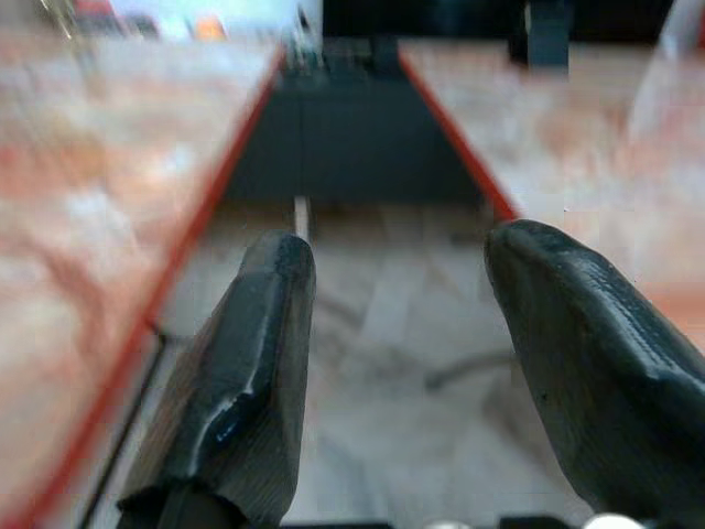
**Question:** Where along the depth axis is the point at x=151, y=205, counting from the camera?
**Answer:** I'd estimate 284mm.

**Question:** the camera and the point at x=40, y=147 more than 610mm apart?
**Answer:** No.

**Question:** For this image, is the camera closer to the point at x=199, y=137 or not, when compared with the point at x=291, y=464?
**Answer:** No.

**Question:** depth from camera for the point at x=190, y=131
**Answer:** About 406mm from the camera.

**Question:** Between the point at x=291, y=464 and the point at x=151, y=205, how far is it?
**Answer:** Around 254mm, point to point.

